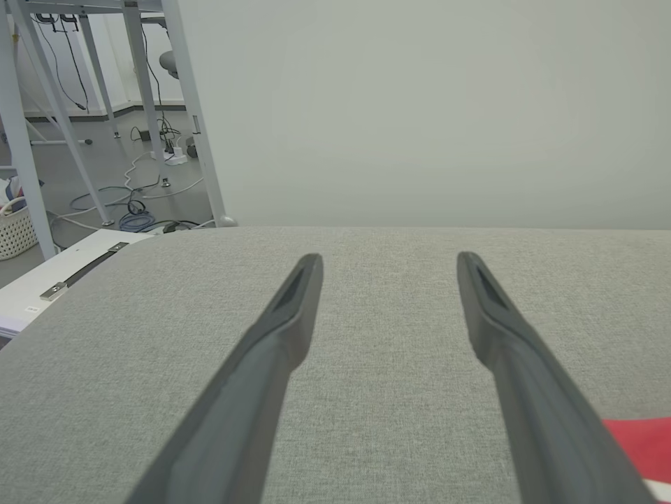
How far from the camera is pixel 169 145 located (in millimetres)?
2038

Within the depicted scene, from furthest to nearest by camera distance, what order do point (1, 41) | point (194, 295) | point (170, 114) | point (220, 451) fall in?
point (170, 114) > point (1, 41) > point (194, 295) > point (220, 451)

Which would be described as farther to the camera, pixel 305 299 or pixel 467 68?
pixel 467 68

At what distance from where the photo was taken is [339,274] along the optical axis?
14.59 inches

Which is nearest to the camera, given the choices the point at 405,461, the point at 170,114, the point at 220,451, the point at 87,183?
the point at 220,451

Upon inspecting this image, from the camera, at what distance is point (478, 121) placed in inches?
22.45

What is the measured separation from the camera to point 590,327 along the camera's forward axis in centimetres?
28.0

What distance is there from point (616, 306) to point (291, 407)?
31.1 centimetres

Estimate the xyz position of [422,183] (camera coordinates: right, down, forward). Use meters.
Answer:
(0.172, -0.137, 0.654)

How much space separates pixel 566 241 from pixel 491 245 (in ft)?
0.346

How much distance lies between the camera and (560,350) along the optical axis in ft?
0.865

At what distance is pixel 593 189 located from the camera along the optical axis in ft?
1.990

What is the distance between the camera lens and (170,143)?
2.058 m

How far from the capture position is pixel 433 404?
0.786 feet

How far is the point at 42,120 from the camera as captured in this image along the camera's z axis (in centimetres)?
264.9

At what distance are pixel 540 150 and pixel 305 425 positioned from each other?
60.8 cm

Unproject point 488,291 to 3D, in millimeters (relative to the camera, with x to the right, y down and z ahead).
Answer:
(40, 10, 85)

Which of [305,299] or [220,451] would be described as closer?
[220,451]

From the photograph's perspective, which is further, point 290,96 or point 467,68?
point 290,96

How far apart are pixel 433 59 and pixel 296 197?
0.365 m

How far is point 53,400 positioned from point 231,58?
0.538 m

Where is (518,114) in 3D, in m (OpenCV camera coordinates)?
(0.320, -0.241, 0.552)

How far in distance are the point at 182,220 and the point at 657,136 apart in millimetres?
1395
